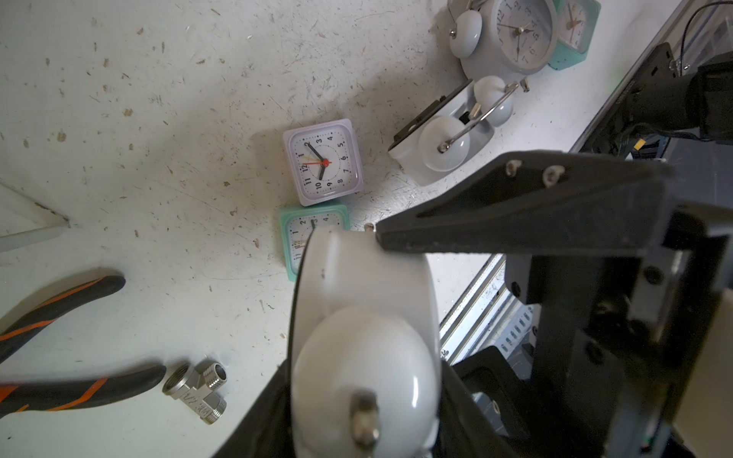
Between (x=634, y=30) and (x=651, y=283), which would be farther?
(x=634, y=30)

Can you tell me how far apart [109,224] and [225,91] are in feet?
0.437

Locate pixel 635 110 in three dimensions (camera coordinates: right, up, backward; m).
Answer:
(0.363, 0.149, -0.341)

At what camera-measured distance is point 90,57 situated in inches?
7.08

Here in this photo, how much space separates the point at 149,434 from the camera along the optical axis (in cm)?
23.1

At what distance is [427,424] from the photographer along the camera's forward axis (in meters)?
0.069

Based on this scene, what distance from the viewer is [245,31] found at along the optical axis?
207 mm

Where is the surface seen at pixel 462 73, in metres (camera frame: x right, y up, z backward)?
(0.106, 0.158, -0.277)

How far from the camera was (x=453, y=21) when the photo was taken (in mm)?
264

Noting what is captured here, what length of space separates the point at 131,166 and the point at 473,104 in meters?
0.265

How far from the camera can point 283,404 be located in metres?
0.075

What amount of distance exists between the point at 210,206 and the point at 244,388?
0.556ft

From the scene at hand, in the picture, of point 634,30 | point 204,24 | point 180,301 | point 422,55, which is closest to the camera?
point 204,24

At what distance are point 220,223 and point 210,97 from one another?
0.319 ft

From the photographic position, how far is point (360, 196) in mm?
262

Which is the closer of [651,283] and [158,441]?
[651,283]

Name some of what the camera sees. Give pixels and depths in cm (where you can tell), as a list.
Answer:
- white twin-bell alarm clock (364,302)
- metal tee fitting (196,387): 21.9 cm
- lilac square clock (322,162): 21.9 cm

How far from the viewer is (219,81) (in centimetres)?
20.7
